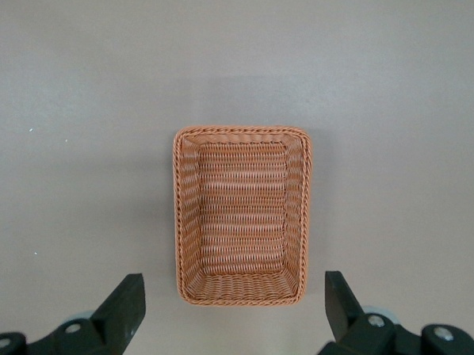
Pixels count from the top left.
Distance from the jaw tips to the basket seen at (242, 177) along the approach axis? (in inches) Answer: 17.3 in.
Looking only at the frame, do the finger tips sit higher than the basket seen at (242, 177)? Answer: No.
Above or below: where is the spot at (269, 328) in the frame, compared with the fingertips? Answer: Below.
